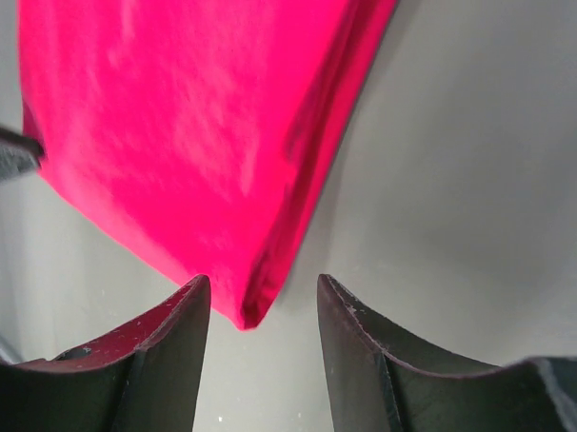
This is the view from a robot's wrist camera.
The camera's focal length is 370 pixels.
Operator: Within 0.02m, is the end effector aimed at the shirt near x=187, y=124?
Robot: Nope.
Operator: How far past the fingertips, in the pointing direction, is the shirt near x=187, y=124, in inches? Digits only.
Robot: 3.1
